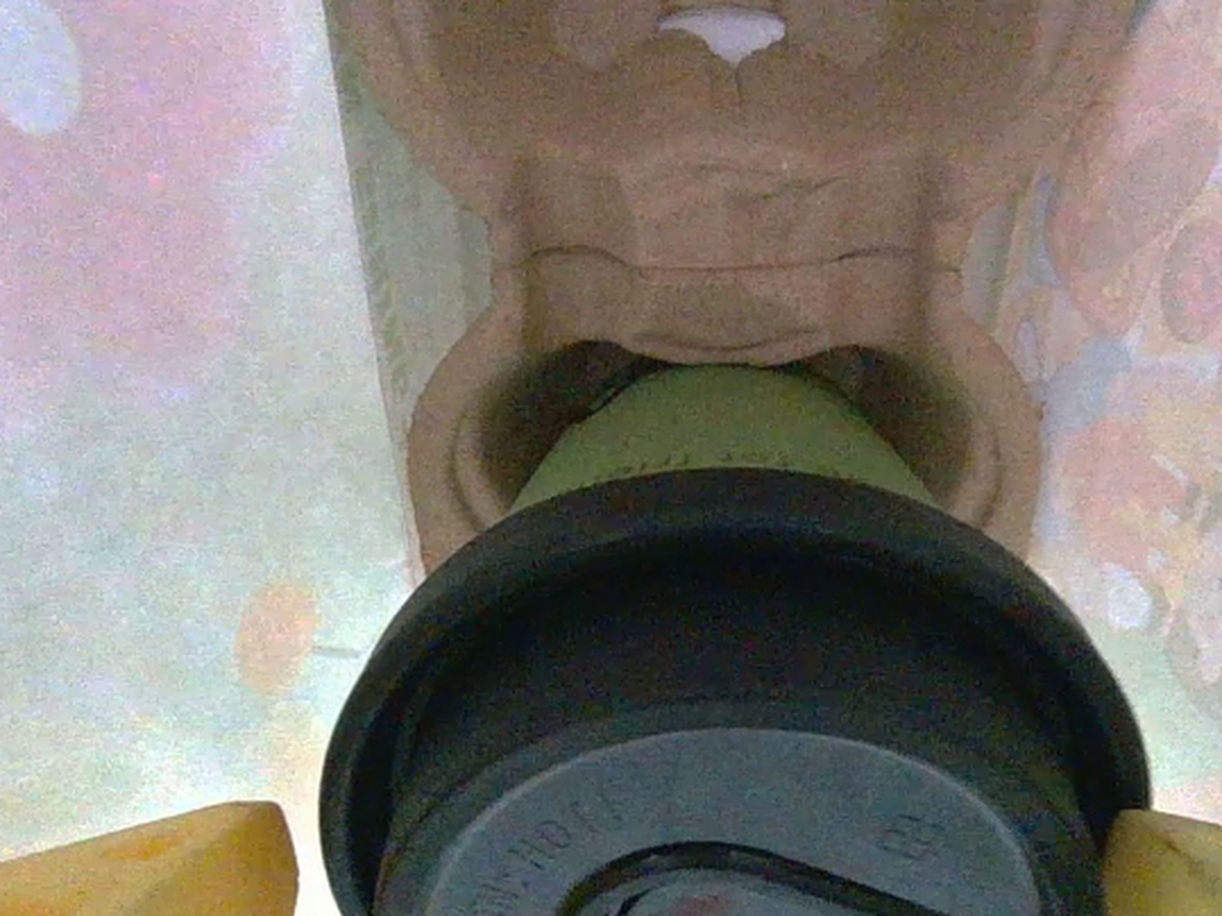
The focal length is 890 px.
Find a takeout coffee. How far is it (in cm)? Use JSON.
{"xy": [728, 762], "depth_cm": 7.3}
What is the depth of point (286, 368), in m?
0.190
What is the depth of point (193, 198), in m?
0.173
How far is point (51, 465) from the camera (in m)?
0.204
